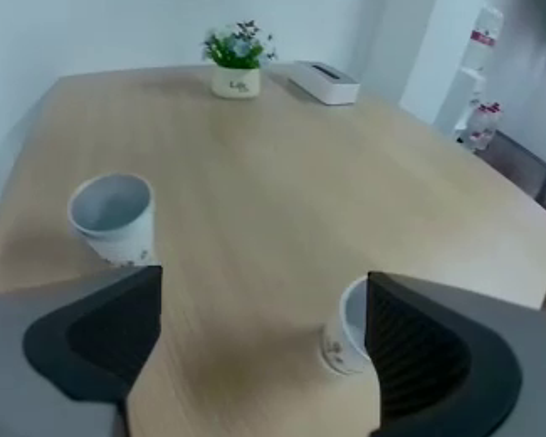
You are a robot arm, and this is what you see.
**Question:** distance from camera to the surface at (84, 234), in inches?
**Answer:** 7.1

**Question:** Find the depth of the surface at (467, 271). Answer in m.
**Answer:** 0.327

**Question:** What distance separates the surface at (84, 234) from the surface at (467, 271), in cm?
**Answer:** 45.6

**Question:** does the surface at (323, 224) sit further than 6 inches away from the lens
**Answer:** Yes

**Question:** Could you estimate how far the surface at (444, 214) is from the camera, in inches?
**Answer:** 15.7

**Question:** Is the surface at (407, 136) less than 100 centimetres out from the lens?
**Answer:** Yes

